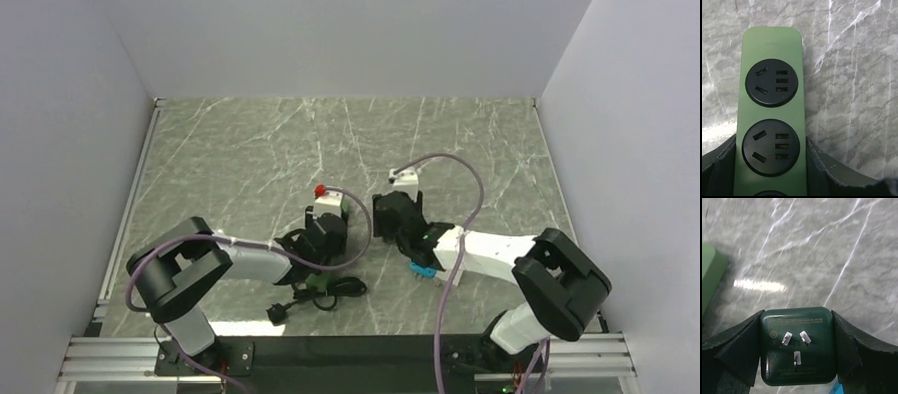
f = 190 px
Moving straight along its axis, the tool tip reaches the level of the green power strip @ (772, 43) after 2.0 inches.
